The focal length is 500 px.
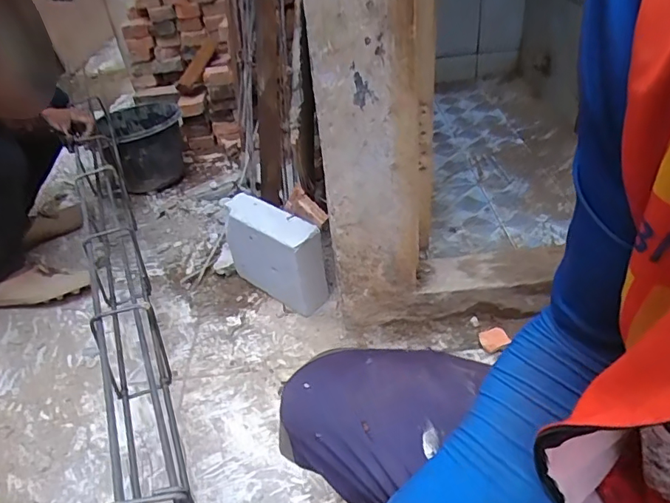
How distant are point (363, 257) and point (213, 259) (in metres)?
0.486

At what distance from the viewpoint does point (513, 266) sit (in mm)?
1014

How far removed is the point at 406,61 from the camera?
2.312ft

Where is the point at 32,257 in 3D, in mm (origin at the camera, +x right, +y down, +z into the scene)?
(-804, 17, 1339)

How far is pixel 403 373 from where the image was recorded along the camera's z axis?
19.30 inches

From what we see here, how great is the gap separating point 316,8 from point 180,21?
47.16 inches

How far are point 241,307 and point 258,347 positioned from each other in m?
0.133

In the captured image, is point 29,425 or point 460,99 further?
point 460,99

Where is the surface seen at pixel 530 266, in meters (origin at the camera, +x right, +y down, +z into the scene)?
(0.390, 0.030, 1.005)

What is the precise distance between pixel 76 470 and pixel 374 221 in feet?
2.142

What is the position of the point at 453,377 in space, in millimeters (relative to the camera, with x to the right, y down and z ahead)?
(114, 122, 487)

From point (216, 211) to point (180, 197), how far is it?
183 mm

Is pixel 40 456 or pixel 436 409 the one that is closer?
pixel 436 409

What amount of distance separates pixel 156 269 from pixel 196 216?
0.700ft

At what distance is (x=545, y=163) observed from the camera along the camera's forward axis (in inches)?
58.05

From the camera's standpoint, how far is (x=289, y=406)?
512mm

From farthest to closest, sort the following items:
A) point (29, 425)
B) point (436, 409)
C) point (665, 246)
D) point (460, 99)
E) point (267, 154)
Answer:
point (460, 99) > point (267, 154) > point (29, 425) > point (436, 409) > point (665, 246)

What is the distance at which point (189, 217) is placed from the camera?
140.6 centimetres

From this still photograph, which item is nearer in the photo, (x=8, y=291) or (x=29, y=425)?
(x=29, y=425)

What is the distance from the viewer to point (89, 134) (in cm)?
111.4

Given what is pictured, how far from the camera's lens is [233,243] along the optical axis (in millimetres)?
1132

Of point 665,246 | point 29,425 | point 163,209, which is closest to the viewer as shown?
point 665,246

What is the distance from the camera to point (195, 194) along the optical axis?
1471mm
